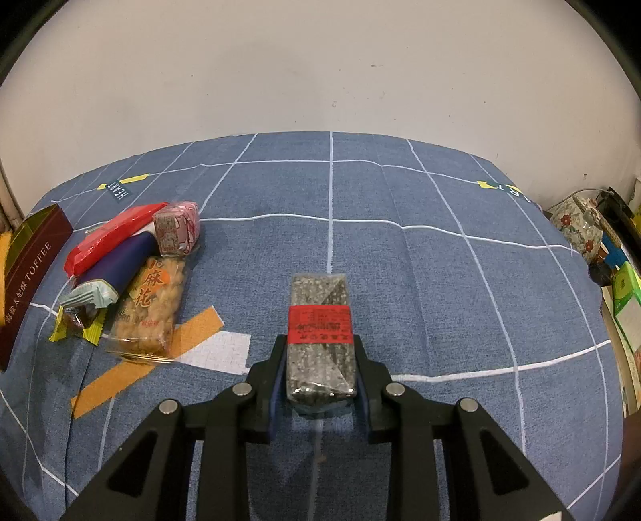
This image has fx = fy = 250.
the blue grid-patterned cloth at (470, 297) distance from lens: 5.8 inches
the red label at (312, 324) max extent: 1.0 inches
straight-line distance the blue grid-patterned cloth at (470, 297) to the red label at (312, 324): 4.7 inches
